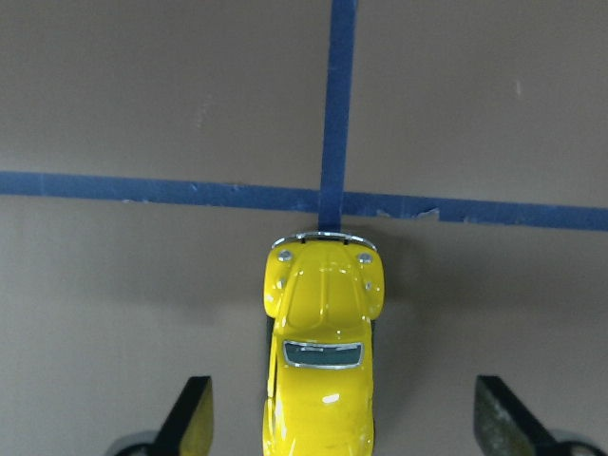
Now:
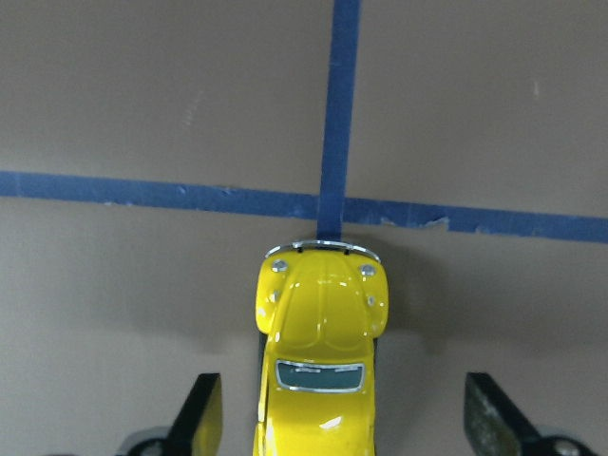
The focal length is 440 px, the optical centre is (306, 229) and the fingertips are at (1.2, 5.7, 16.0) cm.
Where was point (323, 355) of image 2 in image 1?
[325, 336]
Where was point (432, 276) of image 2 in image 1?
[425, 262]
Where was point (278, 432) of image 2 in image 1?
[286, 407]
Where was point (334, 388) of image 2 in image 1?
[335, 365]
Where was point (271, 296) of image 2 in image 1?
[277, 284]
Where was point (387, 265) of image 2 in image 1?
[383, 252]
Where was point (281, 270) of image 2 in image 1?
[286, 259]
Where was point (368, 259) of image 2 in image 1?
[365, 248]
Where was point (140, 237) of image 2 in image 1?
[155, 232]
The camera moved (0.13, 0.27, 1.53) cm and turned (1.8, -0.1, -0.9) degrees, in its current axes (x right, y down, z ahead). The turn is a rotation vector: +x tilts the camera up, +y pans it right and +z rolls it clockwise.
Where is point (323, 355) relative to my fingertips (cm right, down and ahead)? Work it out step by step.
In image 1: (325, 336)
Lens distortion: small
Corrected for the turn = (325, 336) rotated by (-1.8, 0.1, 0.9) degrees = (324, 351)
Shift in y = 351 - 355 = -4 px, too small to triangulate
Depth ~ 14.5 cm
Right of the camera = (x - centre x) * depth / focal length = (323 - 306) * 14.5 / 440 = 0.6 cm
Down from the camera = (y - centre y) * depth / focal length = (355 - 229) * 14.5 / 440 = 4.2 cm
From the fingertips = (right, down, depth) - fingertips = (0.6, 4.2, 14.5) - (1.2, 5.7, 16.0) = (-0.6, -1.5, -1.5) cm
Between the fingers? maybe
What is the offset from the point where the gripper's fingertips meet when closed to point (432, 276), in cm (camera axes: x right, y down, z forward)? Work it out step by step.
In image 1: (425, 262)
Lens distortion: small
Corrected for the turn = (425, 262) rotated by (-1.8, 0.1, 0.9) degrees = (426, 278)
Shift in x = 426 - 432 = -6 px, too small to triangulate
Depth ~ 17.5 cm
Right of the camera = (x - centre x) * depth / focal length = (432 - 306) * 17.5 / 440 = 5.0 cm
Down from the camera = (y - centre y) * depth / focal length = (276 - 229) * 17.5 / 440 = 1.9 cm
From the fingertips = (right, down, depth) - fingertips = (5.0, 1.9, 17.5) - (1.2, 5.7, 16.0) = (3.8, -3.8, 1.5) cm
Between the fingers? no
